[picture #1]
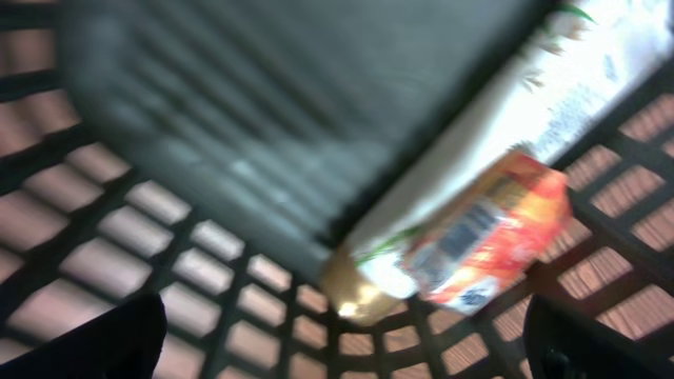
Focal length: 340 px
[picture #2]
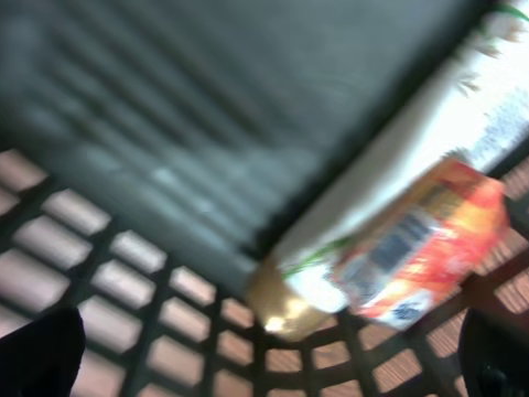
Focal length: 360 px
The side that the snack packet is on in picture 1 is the right.
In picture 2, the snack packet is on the right.
